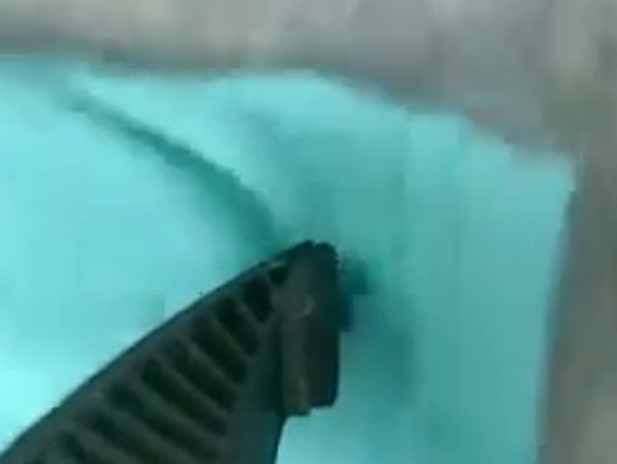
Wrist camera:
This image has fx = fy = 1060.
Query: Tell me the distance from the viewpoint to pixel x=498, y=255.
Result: Estimated at 12.5 cm.
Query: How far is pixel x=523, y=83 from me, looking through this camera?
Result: Looks like 11.9 cm.
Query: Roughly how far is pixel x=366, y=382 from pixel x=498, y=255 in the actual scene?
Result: Somewhere around 2.3 cm.
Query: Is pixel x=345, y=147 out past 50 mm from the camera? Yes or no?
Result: Yes.
